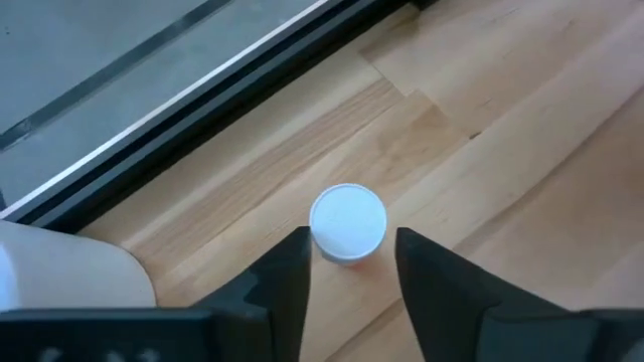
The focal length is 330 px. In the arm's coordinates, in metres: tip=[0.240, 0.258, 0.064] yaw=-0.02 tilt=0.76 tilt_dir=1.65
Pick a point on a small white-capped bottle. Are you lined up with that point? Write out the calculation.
Small white-capped bottle: pixel (348, 221)
Where the gripper would land if it went straight down: (354, 240)
Error right in the picture ≈ -0.001 m
Error up in the picture ≈ 0.001 m
Picture right, in the arm's axes = (cos(yaw), sin(yaw)) = (cos(-0.02), sin(-0.02)) = (1.000, -0.020)
Picture up, in the arm's axes = (-sin(yaw), cos(yaw)) = (0.020, 1.000)
Move = error right × picture right + error up × picture up = -0.001 × (1.000, -0.020) + 0.001 × (0.020, 1.000) = (-0.001, 0.001) m
Goal = tip + move = (0.240, 0.258) + (-0.001, 0.001) = (0.239, 0.259) m
Length of the move = √((-0.001)² + 0.001²) = 0.001 m
Lined up (within 0.02 m)? 0.001 < 0.02, so yes
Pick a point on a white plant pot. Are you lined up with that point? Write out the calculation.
White plant pot: pixel (60, 277)
Where the gripper would land if it went straight down: (354, 240)
Error right in the picture ≈ -0.107 m
Error up in the picture ≈ -0.010 m
Picture right, in the arm's axes = (cos(yaw), sin(yaw)) = (cos(-0.02), sin(-0.02)) = (1.000, -0.020)
Picture up, in the arm's axes = (-sin(yaw), cos(yaw)) = (0.020, 1.000)
Move = error right × picture right + error up × picture up = -0.107 × (1.000, -0.020) + (-0.010) × (0.020, 1.000) = (-0.107, -0.008) m
Goal = tip + move = (0.240, 0.258) + (-0.107, -0.008) = (0.133, 0.250) m
Length of the move = √((-0.107)² + (-0.008)²) = 0.107 m
Lined up (within 0.02 m)? 0.107 ≥ 0.02, so no
